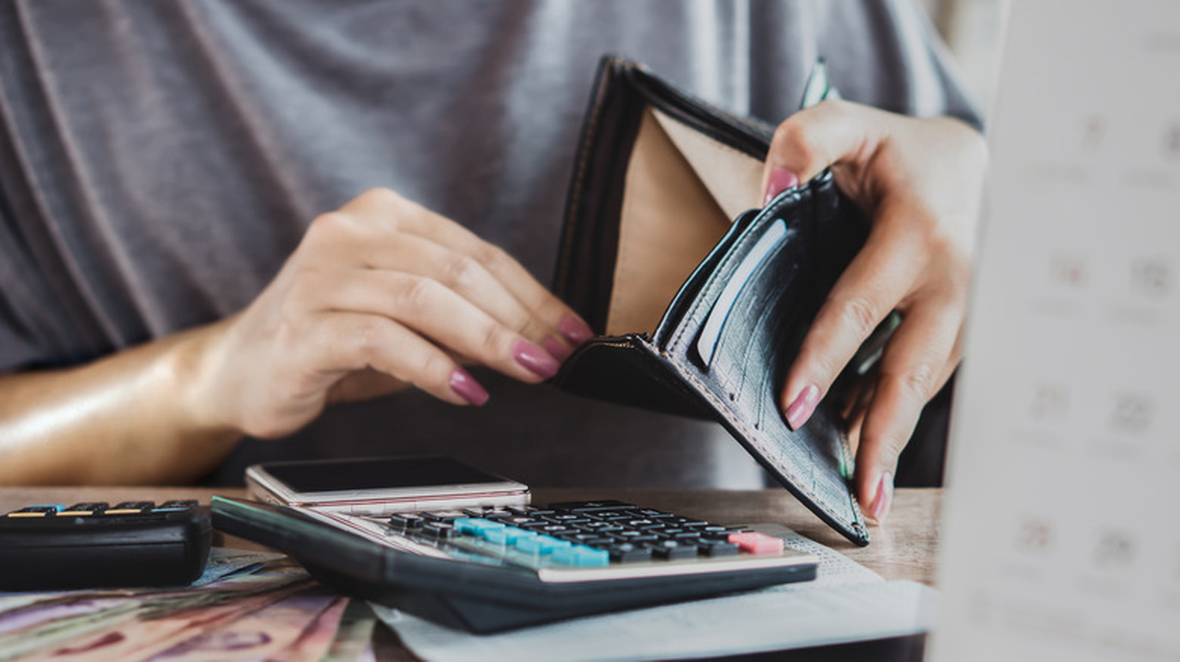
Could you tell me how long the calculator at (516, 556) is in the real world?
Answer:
approx. 146 mm
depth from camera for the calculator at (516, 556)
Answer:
approx. 272 mm
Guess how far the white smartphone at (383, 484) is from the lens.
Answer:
approx. 362 mm
